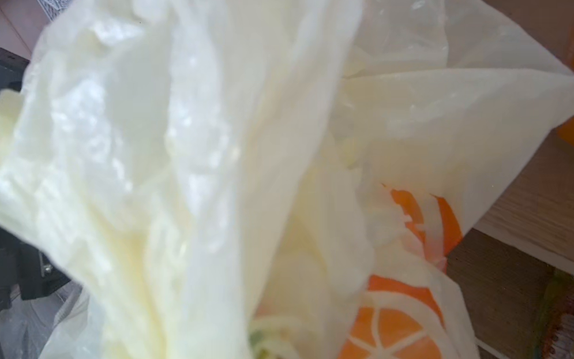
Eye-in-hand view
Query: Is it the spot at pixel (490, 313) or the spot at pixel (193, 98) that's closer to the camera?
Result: The spot at pixel (193, 98)
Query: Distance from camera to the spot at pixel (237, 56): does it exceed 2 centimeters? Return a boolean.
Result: True
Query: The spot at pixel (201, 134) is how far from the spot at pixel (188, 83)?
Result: 0.7 centimeters
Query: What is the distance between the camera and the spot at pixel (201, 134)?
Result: 5.0 centimeters
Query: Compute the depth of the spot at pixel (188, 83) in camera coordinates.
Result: 5.0 centimeters
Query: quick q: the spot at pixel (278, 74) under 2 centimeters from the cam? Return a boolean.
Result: False
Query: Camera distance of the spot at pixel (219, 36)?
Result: 5.0 centimeters
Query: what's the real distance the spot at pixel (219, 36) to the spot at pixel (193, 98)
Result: 0.9 centimeters
